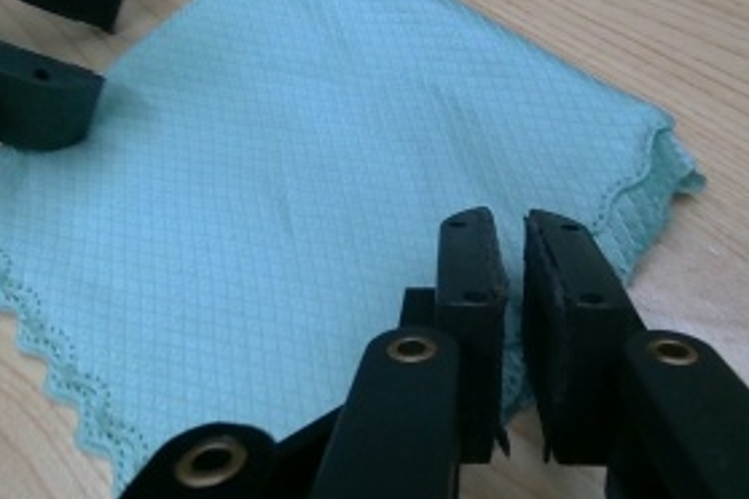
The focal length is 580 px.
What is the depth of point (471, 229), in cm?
9.1
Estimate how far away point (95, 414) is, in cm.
11.0
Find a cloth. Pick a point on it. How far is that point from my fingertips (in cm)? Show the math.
Where the fingertips would meet: at (506, 286), depth ≈ 11.2 cm
Cloth: at (202, 248), depth ≈ 12.4 cm
Forward = object depth - fingertip depth = 12.4 - 11.2 = 1.2 cm
Right of the fingertips ≈ -6.4 cm
Down from the fingertips ≈ -0.7 cm
Straight-line distance = √(forward² + right² + down²) = √(1.2² + (-6.4)² + (-0.7)²) = 6.5 cm
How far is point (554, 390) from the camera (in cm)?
7.8
